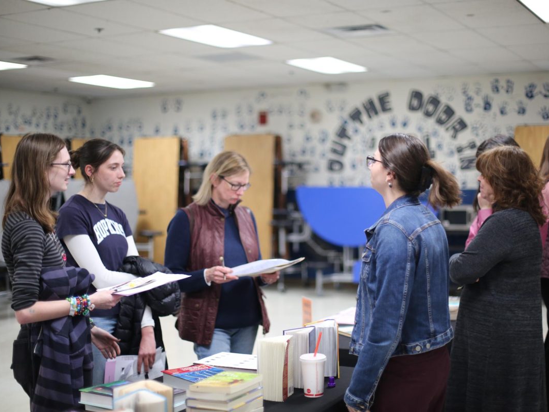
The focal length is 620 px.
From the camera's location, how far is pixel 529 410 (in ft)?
7.84

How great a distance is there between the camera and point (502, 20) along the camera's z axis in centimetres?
526

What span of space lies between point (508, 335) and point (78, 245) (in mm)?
1688

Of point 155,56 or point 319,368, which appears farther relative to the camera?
point 155,56

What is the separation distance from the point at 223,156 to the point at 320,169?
246 inches

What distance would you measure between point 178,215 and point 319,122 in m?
6.44

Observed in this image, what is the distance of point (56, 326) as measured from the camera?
6.97 ft

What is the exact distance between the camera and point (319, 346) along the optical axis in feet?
7.11

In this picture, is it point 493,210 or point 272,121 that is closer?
point 493,210

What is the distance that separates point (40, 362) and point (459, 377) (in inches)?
62.7

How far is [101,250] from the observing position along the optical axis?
2.56 metres

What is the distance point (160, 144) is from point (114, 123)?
1.57 metres

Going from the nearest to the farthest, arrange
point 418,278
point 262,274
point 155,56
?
1. point 418,278
2. point 262,274
3. point 155,56

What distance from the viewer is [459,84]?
27.1ft

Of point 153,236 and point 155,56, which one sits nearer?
point 155,56

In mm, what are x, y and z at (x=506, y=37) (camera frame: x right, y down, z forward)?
(2210, -1600, 5926)

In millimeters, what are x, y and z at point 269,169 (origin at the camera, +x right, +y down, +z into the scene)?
(-67, -524, 9000)

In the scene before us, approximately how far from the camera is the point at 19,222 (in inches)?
82.2

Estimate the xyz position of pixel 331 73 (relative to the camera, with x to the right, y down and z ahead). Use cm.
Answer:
(74, -172, 812)

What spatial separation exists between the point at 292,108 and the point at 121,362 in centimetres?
736

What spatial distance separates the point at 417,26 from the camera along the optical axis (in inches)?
216

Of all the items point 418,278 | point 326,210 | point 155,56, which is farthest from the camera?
point 326,210

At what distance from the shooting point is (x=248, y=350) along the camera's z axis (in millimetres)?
3032
